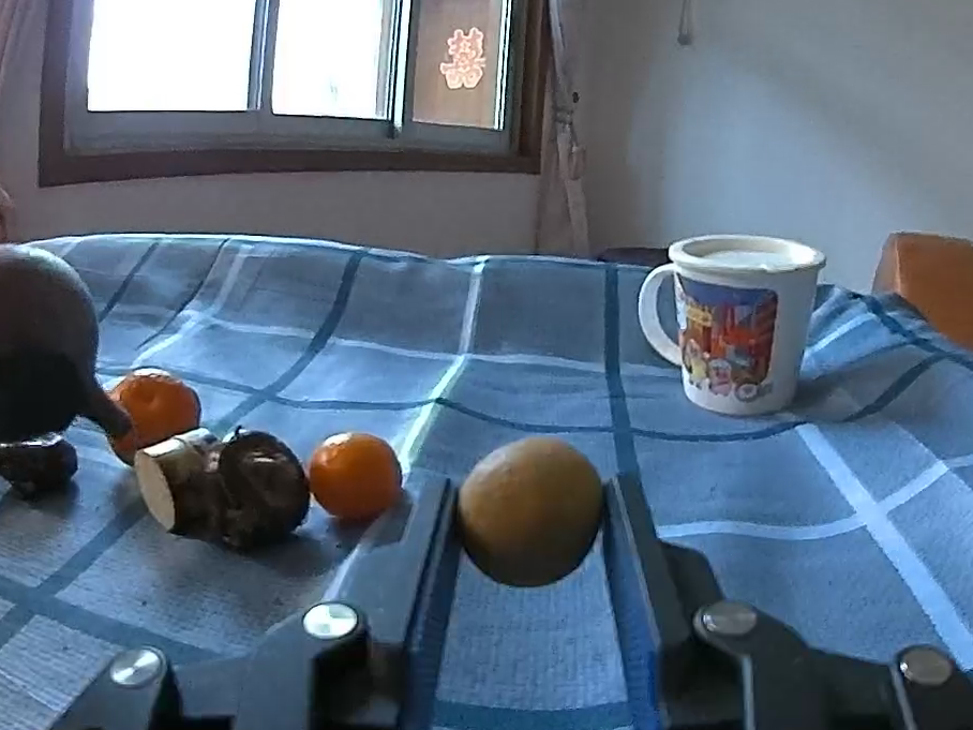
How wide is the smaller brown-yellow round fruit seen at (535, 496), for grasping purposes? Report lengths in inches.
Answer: 1 inch.
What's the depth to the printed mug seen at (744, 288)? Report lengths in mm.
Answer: 356 millimetres.
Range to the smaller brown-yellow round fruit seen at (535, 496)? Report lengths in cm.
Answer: 11 centimetres.
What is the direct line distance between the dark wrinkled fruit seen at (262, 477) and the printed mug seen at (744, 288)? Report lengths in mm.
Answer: 269 millimetres.
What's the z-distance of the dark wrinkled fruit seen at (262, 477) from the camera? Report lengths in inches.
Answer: 8 inches.
